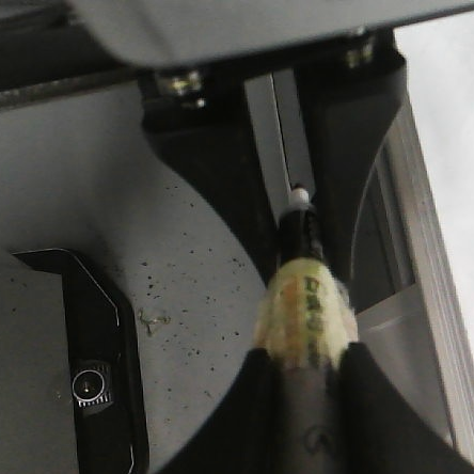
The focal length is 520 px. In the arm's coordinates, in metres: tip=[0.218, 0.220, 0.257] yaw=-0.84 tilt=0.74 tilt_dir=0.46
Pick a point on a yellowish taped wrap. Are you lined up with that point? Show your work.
Yellowish taped wrap: at (305, 328)
Going straight down, the gripper lands at: (307, 387)
Gap right in the picture ~ -0.002 m
Gap up in the picture ~ 0.013 m
Picture right, in the arm's axes = (cos(yaw), sin(yaw)) = (cos(-0.84), sin(-0.84)) = (0.667, -0.745)
Picture up, in the arm's axes = (-sin(yaw), cos(yaw)) = (0.745, 0.667)
Move = gap right * picture right + gap up * picture up = -0.002 * (0.667, -0.745) + 0.013 * (0.745, 0.667) = (0.008, 0.010) m
Target = tip + move = (0.218, 0.220) + (0.008, 0.010) = (0.226, 0.230) m
Distance to move = sqrt(0.008**2 + 0.010**2) = 0.013 m
Lined up (within 0.02 m)? 0.013 < 0.02, so yes
